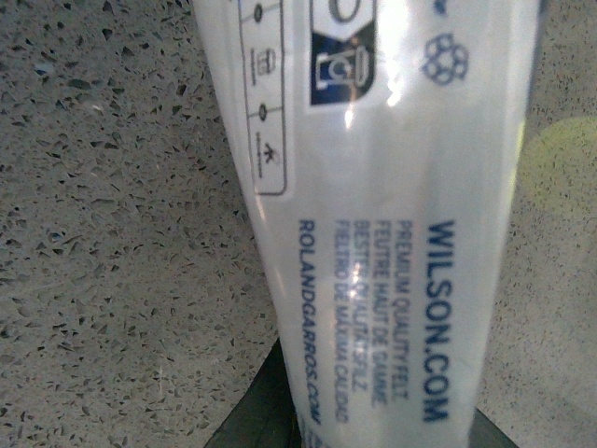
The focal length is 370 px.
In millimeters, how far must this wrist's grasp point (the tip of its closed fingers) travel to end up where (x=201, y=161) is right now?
57

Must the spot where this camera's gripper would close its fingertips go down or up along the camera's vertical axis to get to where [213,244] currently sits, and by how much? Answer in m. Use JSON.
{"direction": "up", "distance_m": 0.018}

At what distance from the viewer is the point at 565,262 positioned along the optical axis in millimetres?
221

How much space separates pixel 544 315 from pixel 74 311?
0.789ft

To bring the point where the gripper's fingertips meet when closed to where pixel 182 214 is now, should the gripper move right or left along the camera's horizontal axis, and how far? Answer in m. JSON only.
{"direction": "left", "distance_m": 0.043}

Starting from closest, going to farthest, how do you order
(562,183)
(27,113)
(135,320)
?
(27,113)
(135,320)
(562,183)

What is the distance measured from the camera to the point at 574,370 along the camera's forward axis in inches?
9.75

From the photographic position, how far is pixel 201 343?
123 millimetres

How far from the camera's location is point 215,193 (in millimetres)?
114

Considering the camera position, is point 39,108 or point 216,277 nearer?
point 39,108

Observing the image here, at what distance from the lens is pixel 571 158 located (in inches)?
8.06

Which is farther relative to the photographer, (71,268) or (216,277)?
(216,277)

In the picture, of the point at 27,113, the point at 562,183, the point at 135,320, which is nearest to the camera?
the point at 27,113

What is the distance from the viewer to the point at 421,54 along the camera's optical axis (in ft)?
0.156

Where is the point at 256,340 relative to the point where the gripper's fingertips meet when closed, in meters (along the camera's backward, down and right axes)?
(-0.032, 0.017, -0.023)

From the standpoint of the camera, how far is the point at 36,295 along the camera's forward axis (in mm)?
97

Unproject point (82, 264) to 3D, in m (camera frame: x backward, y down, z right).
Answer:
(-0.101, 0.010, -0.059)

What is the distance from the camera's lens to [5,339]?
0.315 ft

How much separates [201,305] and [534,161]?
178 millimetres

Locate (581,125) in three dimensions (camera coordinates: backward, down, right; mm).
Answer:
(-205, -57, 157)

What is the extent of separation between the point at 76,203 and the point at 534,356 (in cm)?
25.0

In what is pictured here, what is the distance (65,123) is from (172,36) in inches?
1.42

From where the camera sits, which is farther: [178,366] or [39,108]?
[178,366]

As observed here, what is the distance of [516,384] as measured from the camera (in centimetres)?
21.6

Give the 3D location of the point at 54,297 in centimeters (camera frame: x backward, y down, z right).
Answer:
(-9.9, 1.9, -6.6)

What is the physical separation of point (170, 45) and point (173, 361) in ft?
0.311
